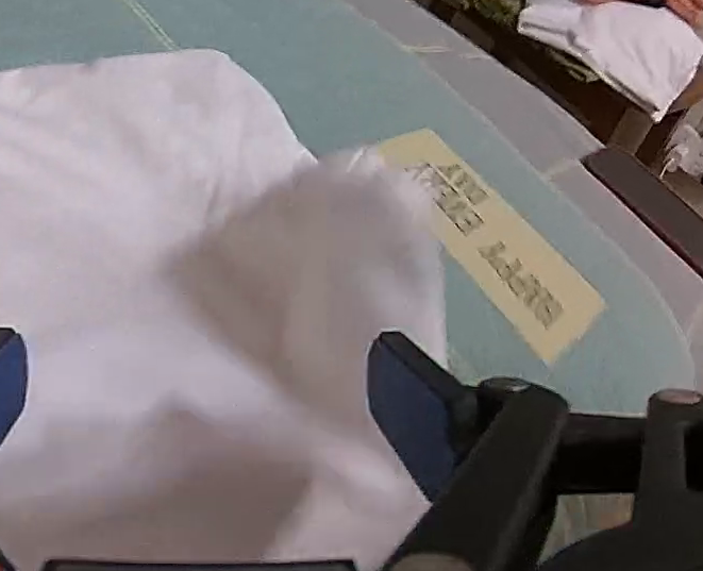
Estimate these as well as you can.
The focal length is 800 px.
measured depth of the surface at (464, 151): 49 cm
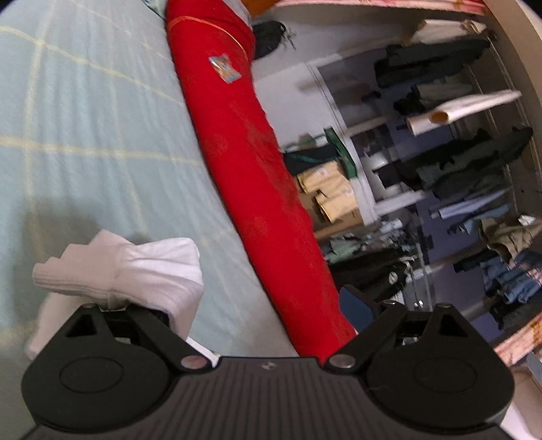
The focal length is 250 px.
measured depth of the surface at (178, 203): 35 cm
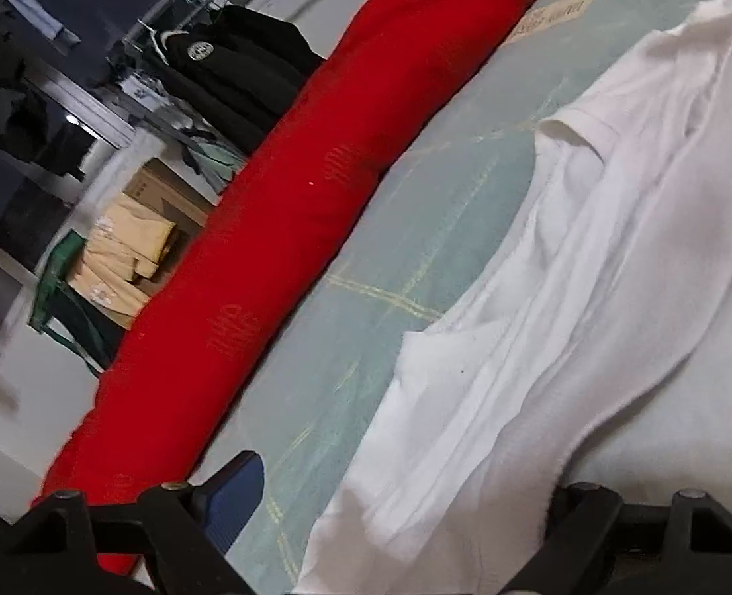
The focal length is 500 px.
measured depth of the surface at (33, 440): 179 cm
